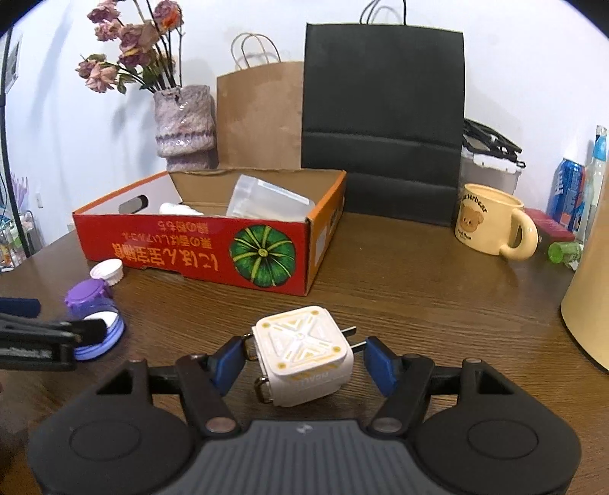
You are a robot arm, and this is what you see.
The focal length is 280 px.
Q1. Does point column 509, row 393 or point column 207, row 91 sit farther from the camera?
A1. point column 207, row 91

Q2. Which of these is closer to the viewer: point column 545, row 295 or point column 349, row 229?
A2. point column 545, row 295

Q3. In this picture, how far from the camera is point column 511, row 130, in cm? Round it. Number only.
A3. 38

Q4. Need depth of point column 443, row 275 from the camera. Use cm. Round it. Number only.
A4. 28

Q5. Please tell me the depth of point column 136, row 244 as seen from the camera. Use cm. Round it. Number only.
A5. 27

